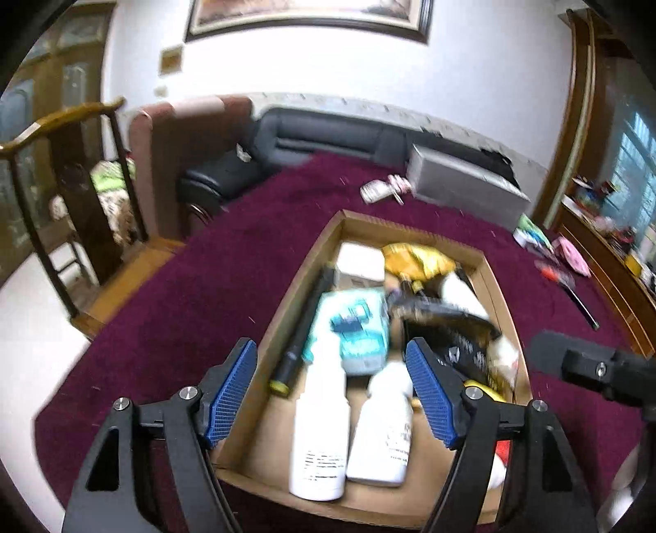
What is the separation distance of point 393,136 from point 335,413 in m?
1.523

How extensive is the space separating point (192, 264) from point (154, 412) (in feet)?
0.641

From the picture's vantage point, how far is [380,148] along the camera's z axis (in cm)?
130.3

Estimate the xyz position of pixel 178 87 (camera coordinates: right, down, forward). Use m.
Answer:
(-1.265, -1.596, 1.369)

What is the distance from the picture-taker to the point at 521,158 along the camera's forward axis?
1282 mm

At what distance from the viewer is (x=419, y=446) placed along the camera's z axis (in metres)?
0.132

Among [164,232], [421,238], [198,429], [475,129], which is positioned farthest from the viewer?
[475,129]

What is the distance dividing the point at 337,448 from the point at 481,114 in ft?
6.318

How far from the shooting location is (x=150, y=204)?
38.10 inches

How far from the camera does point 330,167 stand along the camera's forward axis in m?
0.561

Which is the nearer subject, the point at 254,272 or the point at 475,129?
the point at 254,272

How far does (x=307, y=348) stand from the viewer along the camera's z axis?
6.65 inches

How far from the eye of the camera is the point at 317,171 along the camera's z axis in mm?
514

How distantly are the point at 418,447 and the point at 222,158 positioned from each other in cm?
154.2

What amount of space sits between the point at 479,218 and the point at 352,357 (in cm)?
50.9

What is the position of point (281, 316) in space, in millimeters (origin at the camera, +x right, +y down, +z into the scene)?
(-32, 26, 165)

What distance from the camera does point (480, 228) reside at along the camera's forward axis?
0.451 metres

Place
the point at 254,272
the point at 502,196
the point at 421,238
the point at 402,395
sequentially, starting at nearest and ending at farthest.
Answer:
the point at 402,395, the point at 254,272, the point at 421,238, the point at 502,196

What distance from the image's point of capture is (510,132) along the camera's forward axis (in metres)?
1.204

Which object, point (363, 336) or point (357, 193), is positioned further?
point (357, 193)

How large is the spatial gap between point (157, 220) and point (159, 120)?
0.503 metres

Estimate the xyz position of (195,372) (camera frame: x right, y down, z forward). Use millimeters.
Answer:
(-94, 67, 150)

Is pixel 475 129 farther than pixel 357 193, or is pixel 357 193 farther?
pixel 475 129
